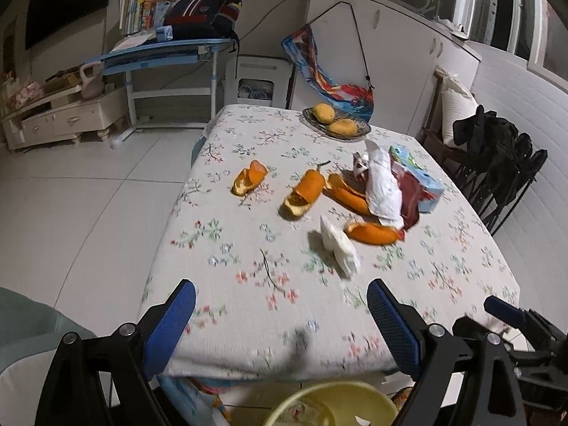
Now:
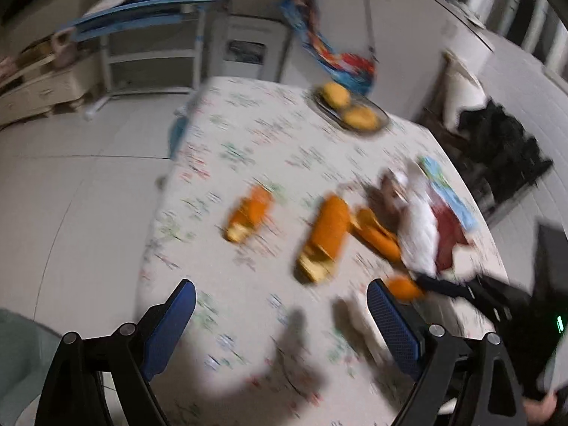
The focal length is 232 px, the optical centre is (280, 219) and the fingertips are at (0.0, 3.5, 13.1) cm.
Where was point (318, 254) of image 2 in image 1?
[299, 201]
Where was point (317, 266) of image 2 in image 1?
[297, 207]
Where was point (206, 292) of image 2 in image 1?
[216, 219]
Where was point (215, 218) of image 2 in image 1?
[226, 182]
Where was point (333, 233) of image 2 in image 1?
[310, 188]
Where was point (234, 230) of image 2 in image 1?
[238, 187]
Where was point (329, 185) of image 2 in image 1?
[312, 167]
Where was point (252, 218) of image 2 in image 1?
[250, 178]
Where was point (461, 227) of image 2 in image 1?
[420, 184]
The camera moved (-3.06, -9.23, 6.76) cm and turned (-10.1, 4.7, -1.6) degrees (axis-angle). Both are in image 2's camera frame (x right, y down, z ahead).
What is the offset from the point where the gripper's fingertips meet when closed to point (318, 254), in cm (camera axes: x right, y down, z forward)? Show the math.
Match in image 1: (299, 201)
Lens distortion: small
Without the rotation = (299, 201) rotated by (10.1, -4.7, 1.6) degrees = (281, 159)
Parallax in y = 159 - 254 = -95 px
Pixels from centre = 159 - 219 = -60 px
Depth = (focal length * move down - pixels from centre * move ahead) / parallax = (232 * (-9.23) - (-60) * 6.76) / (-95) = (-2141.36 - (-405.6)) / (-95) = -1735.76 / (-95) = 18.3 cm
Right of the camera ≈ 3.1 cm
Down from the camera ≈ 2.9 cm
From the fingertips = (right, down, depth) - fingertips = (3.1, 2.9, 18.3) - (0.0, 3.5, 13.1) = (3.1, -0.6, 5.2) cm
Would closing now pinch that exact spot? no
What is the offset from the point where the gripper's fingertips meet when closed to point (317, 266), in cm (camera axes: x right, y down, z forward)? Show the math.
Match in image 1: (297, 207)
Lens distortion: small
Without the rotation = (297, 207) rotated by (10.1, -4.7, 1.6) degrees = (279, 165)
Parallax in y = 165 - 266 = -101 px
Pixels from centre = 165 - 219 = -54 px
Depth = (focal length * move down - pixels from centre * move ahead) / parallax = (232 * (-9.23) - (-54) * 6.76) / (-101) = (-2141.36 - (-365.04)) / (-101) = -1776.32 / (-101) = 17.6 cm
Right of the camera ≈ 2.9 cm
Down from the camera ≈ 3.7 cm
From the fingertips = (right, down, depth) - fingertips = (2.9, 3.7, 17.6) - (0.0, 3.5, 13.1) = (2.9, 0.2, 4.5) cm
Would closing now pinch that exact spot? no
